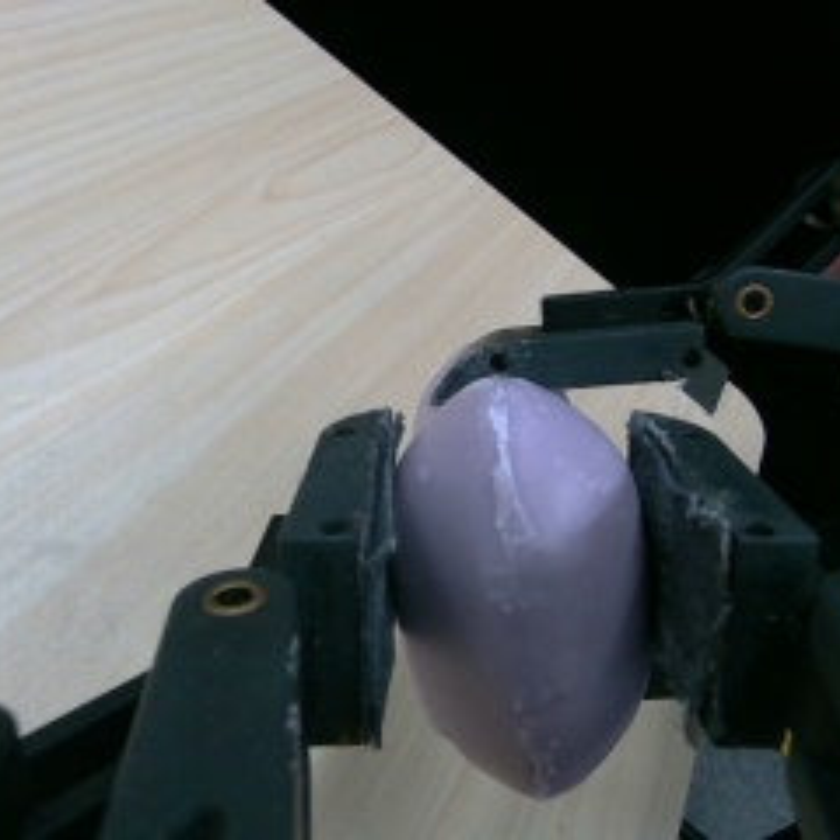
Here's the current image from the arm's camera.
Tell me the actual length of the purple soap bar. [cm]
I'd put the purple soap bar at 4.8 centimeters.
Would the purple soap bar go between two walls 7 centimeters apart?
Yep
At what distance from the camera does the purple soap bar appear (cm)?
It's 8.0 centimeters away.
